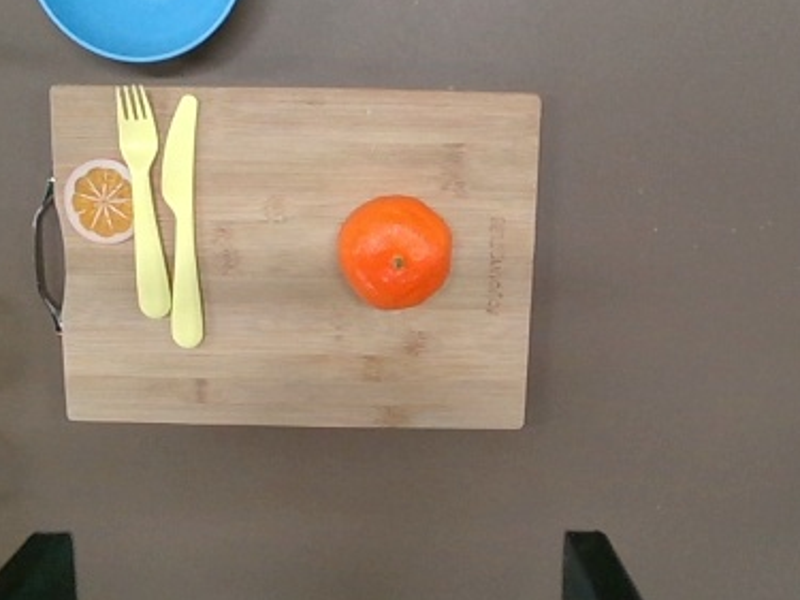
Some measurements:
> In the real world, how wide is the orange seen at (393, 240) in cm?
7.1 cm
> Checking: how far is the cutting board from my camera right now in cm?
58.4 cm
